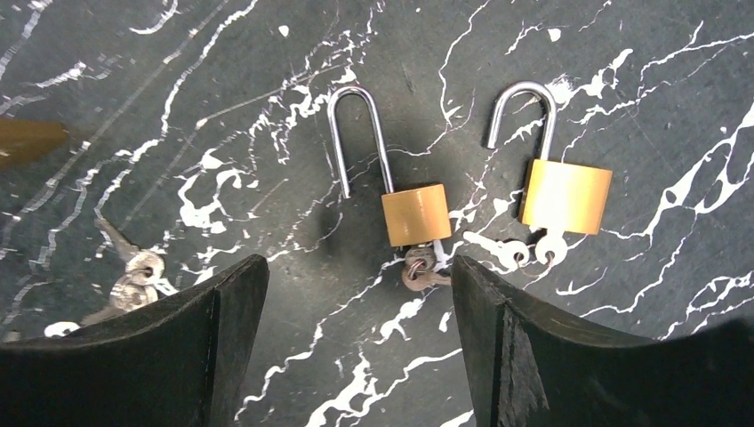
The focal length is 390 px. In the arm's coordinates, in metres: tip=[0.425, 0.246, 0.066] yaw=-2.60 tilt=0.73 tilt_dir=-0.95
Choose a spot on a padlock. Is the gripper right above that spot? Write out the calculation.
Padlock: at (414, 208)
Where the gripper would land: (367, 237)
Offset right in the picture ≈ 0.024 m
Offset up in the picture ≈ 0.016 m
Picture right, in the arm's axes = (cos(yaw), sin(yaw)) = (cos(-2.60), sin(-2.60)) = (-0.857, -0.516)
Picture up, in the arm's axes = (-sin(yaw), cos(yaw)) = (0.516, -0.857)
Move = offset right × picture right + offset up × picture up = 0.024 × (-0.857, -0.516) + 0.016 × (0.516, -0.857) = (-0.012, -0.026) m
Goal = tip + move = (0.425, 0.246) + (-0.012, -0.026) = (0.413, 0.220) m
Distance to move = √((-0.012)² + (-0.026)²) = 0.029 m
Lined up (within 0.02 m)? 0.029 ≥ 0.02, so no
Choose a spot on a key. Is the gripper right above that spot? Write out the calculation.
Key: at (428, 279)
Where the gripper would land: (367, 237)
Offset right in the picture ≈ 0.031 m
Offset up in the picture ≈ -0.022 m
Picture right, in the arm's axes = (cos(yaw), sin(yaw)) = (cos(-2.60), sin(-2.60)) = (-0.857, -0.516)
Picture up, in the arm's axes = (-sin(yaw), cos(yaw)) = (0.516, -0.857)
Move = offset right × picture right + offset up × picture up = 0.031 × (-0.857, -0.516) + (-0.022) × (0.516, -0.857) = (-0.038, 0.003) m
Goal = tip + move = (0.425, 0.246) + (-0.038, 0.003) = (0.387, 0.249) m
Distance to move = √((-0.038)² + 0.003²) = 0.038 m
Lined up (within 0.02 m)? 0.038 ≥ 0.02, so no
